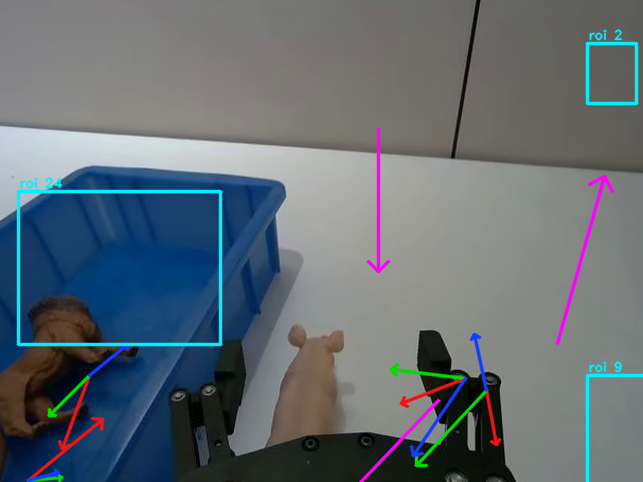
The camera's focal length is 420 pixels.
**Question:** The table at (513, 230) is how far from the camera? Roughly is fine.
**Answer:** Approximately 378 millimeters

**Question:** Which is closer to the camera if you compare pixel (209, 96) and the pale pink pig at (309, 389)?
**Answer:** The pale pink pig at (309, 389)

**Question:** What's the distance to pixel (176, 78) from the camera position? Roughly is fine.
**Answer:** Approximately 523 millimeters

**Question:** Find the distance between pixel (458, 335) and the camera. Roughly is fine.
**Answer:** Approximately 288 millimeters

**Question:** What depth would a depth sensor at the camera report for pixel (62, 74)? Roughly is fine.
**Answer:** Approximately 556 millimeters

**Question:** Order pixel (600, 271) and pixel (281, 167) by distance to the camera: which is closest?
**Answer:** Pixel (600, 271)

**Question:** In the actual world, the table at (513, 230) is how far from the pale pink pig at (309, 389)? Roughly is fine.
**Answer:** Approximately 265 millimeters

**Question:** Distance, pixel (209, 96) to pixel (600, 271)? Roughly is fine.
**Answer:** Approximately 463 millimeters

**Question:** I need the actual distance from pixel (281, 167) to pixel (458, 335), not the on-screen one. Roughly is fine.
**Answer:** Approximately 292 millimeters

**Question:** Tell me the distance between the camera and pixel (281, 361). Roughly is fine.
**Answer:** Approximately 273 millimeters

